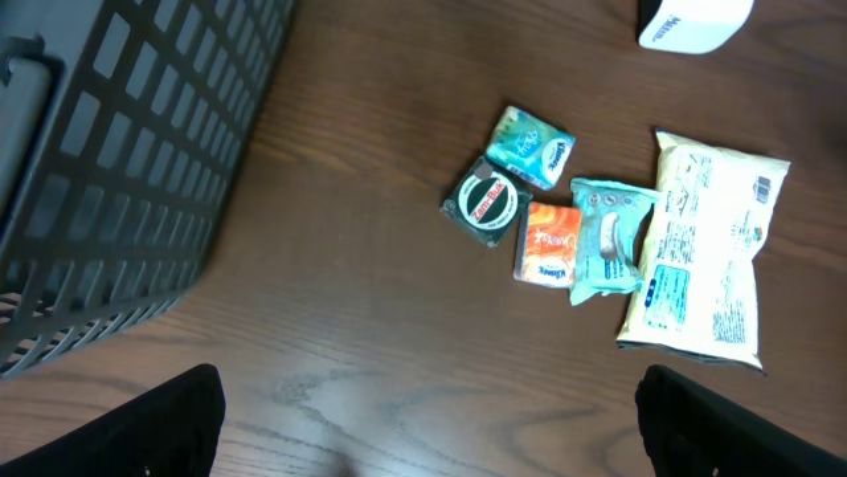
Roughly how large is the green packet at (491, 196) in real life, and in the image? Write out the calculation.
True size ≈ 6.4 cm
Edge pixels: (465, 229), (507, 176)
Apparent size = √((507 - 465)² + (229 - 176)²) = 68 px
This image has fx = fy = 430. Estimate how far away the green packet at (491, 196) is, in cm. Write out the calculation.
Depth = focal length × true size / apparent size = 430 × 6.4 / 68 = 40.5 cm
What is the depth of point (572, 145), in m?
0.410
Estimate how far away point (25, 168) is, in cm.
15.5
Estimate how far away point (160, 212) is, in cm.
26.4
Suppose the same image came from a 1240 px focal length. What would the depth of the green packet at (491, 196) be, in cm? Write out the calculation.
Depth = focal length × true size / apparent size = 1240 × 6.4 / 68 = 116.7 cm
